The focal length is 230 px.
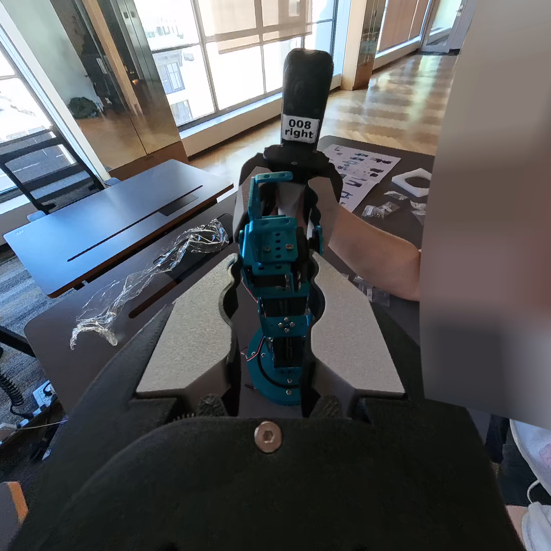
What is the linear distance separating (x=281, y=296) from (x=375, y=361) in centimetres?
10.4

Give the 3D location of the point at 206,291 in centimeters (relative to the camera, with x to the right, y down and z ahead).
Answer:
(-3.0, 0.7, 10.0)

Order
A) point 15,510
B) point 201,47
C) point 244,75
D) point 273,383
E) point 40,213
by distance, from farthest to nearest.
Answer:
point 244,75 → point 201,47 → point 40,213 → point 15,510 → point 273,383

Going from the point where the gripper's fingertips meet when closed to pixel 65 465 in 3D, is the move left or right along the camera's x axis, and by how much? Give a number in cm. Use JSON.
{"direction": "left", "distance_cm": 4.4}

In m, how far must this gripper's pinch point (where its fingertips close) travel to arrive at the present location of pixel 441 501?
0.128

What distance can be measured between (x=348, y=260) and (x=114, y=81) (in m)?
2.963

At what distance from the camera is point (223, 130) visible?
368.2cm

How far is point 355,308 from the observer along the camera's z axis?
0.296ft

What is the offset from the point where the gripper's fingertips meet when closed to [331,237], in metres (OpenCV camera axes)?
(0.094, -0.049, 0.231)

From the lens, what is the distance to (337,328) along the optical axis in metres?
0.082

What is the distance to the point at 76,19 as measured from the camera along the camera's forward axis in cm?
181.5

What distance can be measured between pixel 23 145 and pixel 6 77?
1.214 m

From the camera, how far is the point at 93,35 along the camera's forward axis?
191.8cm

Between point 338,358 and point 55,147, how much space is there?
251.8cm

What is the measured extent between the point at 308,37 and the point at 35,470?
6850 millimetres

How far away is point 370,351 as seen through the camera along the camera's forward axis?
0.240ft

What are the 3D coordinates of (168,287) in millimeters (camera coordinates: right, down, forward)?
(-246, 27, 530)

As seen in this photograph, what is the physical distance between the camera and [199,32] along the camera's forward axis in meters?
3.081

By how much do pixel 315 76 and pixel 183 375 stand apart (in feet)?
0.844

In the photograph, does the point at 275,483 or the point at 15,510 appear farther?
the point at 15,510

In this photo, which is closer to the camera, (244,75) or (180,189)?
(180,189)

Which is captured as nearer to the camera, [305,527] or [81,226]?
[305,527]

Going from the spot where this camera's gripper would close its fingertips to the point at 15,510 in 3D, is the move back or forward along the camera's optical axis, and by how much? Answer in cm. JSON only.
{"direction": "forward", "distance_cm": 41.1}

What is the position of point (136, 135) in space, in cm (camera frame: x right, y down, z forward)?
(-148.7, -149.7, 246.8)

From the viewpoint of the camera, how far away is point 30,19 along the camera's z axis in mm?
1660

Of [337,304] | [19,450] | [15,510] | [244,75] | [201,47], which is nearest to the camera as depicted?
[337,304]

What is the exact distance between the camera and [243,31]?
352.0cm
